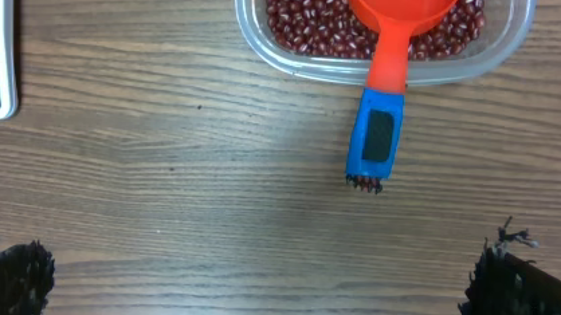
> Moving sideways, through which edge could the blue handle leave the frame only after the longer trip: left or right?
Left
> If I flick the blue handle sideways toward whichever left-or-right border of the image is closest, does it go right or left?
Right
